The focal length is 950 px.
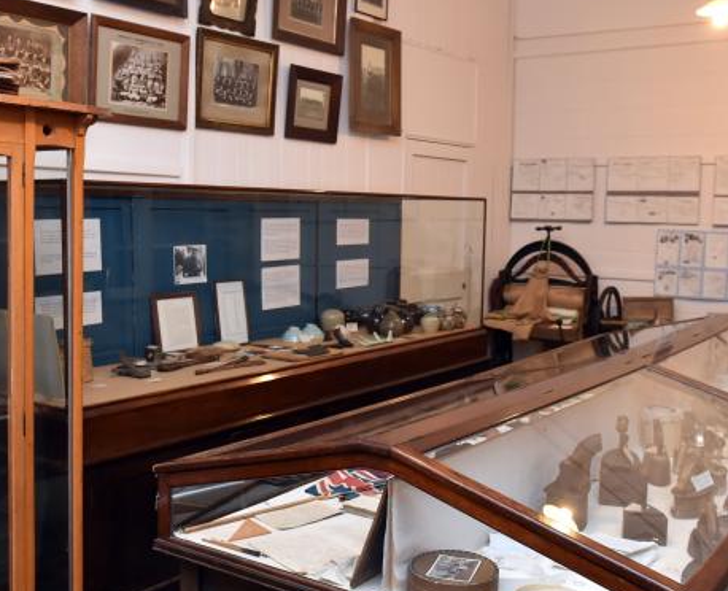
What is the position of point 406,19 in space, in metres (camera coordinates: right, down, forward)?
(0.29, -1.88, 6.50)

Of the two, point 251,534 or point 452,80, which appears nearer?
point 251,534

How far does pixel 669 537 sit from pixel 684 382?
119 cm

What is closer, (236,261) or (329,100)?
(236,261)

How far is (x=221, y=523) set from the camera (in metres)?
2.27

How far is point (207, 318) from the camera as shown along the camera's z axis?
4587 mm

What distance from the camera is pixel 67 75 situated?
4.06 meters

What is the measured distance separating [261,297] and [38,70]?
1579 mm

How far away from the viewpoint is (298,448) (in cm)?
201

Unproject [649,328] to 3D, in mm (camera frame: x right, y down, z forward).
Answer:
(1345, 154, 4499)

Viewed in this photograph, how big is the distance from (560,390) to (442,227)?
352cm

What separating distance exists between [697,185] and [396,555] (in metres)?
6.02

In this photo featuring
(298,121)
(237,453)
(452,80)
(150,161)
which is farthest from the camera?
(452,80)

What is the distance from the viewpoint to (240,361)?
14.4ft

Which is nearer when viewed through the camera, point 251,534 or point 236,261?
point 251,534

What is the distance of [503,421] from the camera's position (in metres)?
2.26

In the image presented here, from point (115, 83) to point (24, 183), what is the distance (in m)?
1.82

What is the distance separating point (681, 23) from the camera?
7319 millimetres

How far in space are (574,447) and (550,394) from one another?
16 cm

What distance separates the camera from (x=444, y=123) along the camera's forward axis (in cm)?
704

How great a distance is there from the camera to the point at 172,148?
468 cm

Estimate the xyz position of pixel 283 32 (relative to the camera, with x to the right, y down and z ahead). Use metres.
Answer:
(-0.45, -1.48, 5.34)

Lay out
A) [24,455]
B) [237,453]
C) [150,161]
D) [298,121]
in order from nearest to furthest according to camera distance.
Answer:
[237,453] → [24,455] → [150,161] → [298,121]
